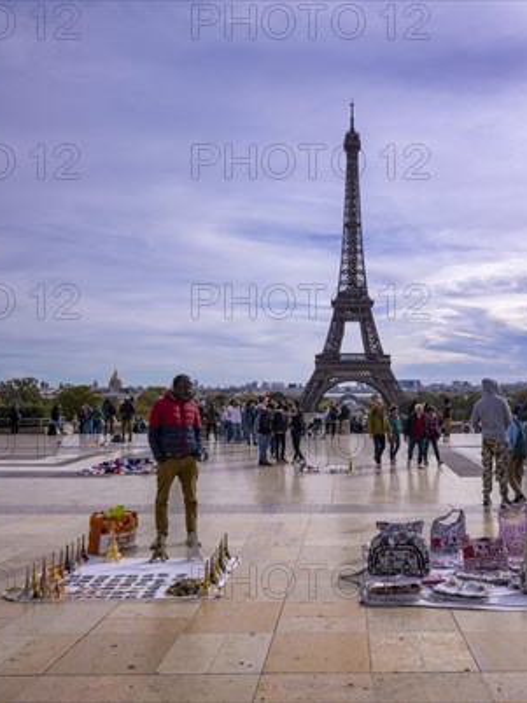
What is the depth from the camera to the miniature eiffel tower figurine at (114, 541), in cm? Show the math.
Opposite edges: (110, 527), (117, 561)
Real span across the view ≈ 34.3 cm
Span in pixels = √((117 − 110)² + (561 − 527)²) = 35 px
Focal length ≈ 780 px
Depth = focal length × real span ÷ span in pixels = 780 × 34.3 ÷ 35 = 764.4 cm
